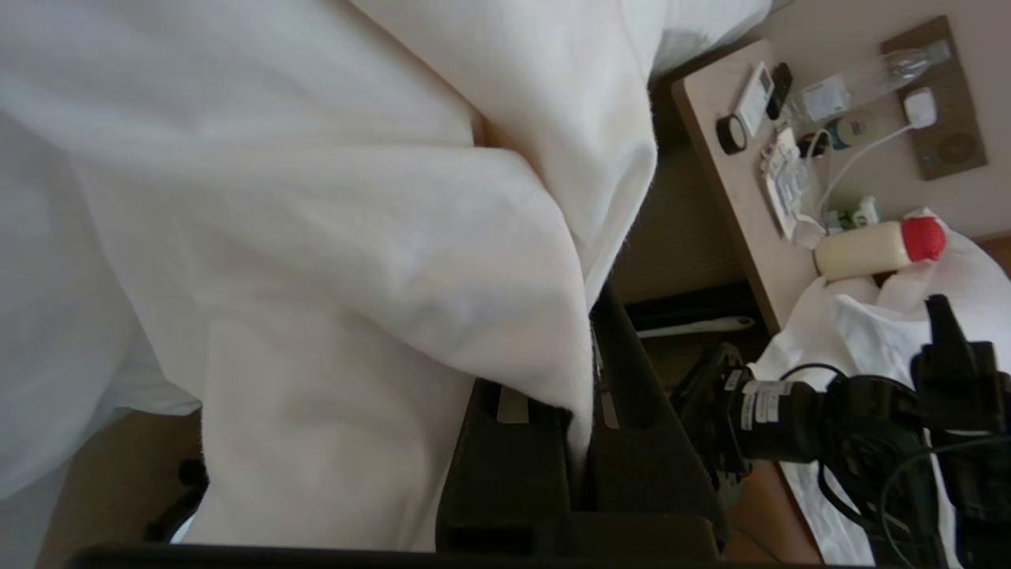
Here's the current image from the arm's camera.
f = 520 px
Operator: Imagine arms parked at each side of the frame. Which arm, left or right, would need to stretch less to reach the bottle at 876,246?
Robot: right
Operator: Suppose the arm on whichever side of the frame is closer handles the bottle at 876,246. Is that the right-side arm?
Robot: yes
